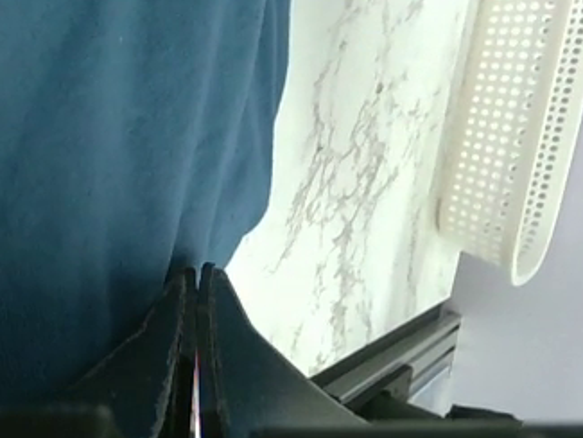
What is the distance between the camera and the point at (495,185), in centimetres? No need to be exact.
74
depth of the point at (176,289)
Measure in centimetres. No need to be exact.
13
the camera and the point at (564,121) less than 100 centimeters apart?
Yes
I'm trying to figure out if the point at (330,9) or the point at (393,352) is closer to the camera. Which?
point at (330,9)
